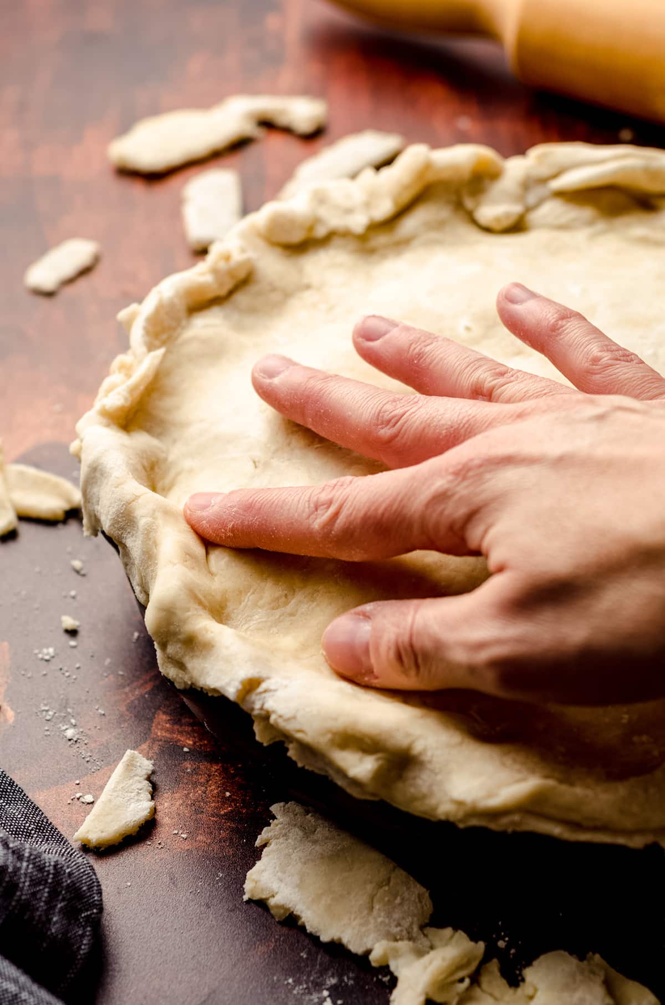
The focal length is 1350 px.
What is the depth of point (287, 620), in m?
0.312
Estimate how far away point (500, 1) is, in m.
0.495
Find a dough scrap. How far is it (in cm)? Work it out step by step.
Pixel: (210, 131)
Edge pixels: (110, 155), (325, 102)
Apparent span = √((325 − 110)² + (155 − 102)²) = 221 px
Physical span ≈ 8.2 cm
Depth = focal length × physical span / apparent span = 1350 × 8.2 / 221 = 50.1 cm
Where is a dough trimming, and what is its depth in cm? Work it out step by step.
Pixel: (119, 804)
Edge pixels: (92, 847), (148, 760)
Apparent span = √((148 − 92)² + (847 − 760)²) = 103 px
Physical span ≈ 2.5 cm
Depth = focal length × physical span / apparent span = 1350 × 2.5 / 103 = 32.8 cm
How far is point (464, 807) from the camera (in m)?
0.278
